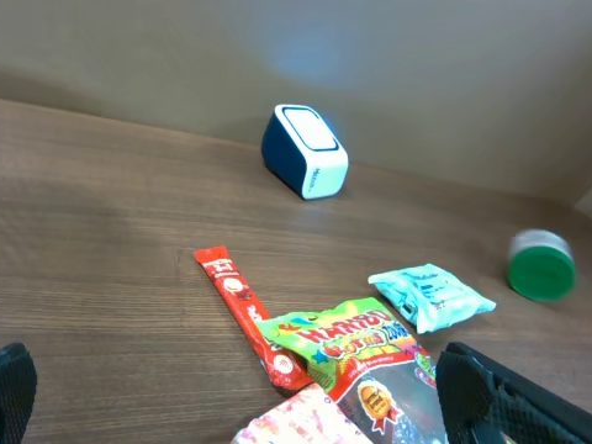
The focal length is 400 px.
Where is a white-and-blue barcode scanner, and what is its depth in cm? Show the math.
Location: (304, 153)
Edge pixels: (270, 118), (340, 188)
Apparent size = √((340 − 270)² + (188 − 118)²) = 99 px
Physical size ≈ 13.7 cm
Distance = focal length × physical size ÷ apparent size = 400 × 13.7 ÷ 99 = 55.4 cm
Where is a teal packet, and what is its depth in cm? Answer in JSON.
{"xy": [427, 294], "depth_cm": 39.3}
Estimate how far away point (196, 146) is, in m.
0.588
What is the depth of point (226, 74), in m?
0.579
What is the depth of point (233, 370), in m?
0.292
